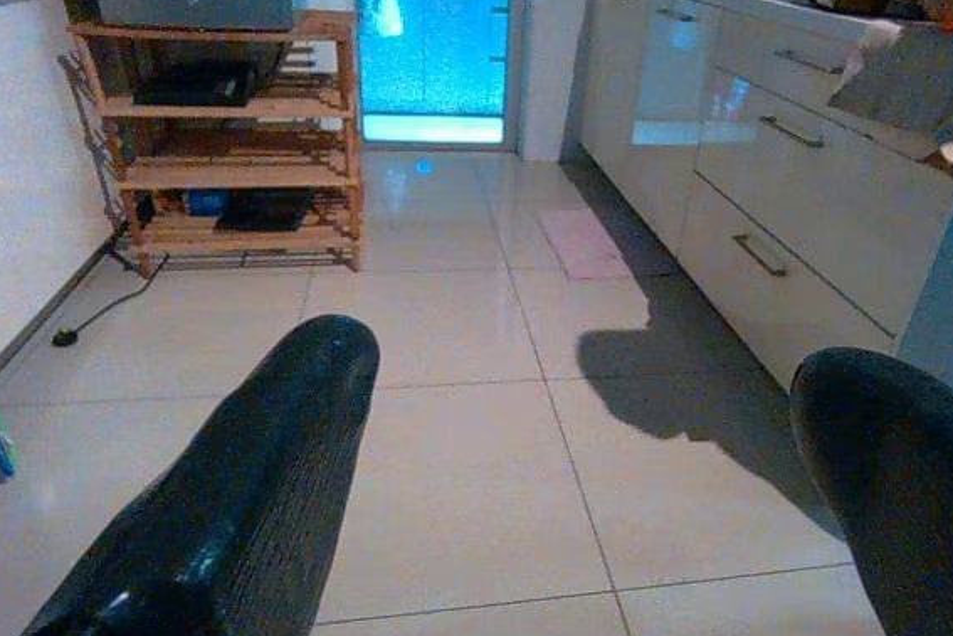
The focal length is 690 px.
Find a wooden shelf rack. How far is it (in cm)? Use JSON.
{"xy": [316, 162], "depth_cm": 164.1}
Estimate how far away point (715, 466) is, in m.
1.19
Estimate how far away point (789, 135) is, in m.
1.21
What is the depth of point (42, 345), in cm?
133.1
